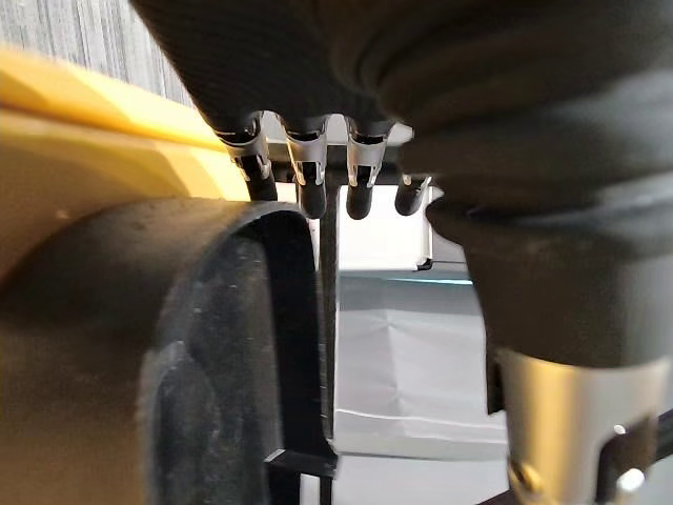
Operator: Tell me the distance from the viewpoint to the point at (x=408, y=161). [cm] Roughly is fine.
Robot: 6
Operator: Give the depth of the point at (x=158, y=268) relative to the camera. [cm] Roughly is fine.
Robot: 9
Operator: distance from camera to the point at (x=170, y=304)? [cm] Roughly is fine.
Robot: 8
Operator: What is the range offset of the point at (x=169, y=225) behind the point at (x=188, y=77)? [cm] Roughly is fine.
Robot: 2
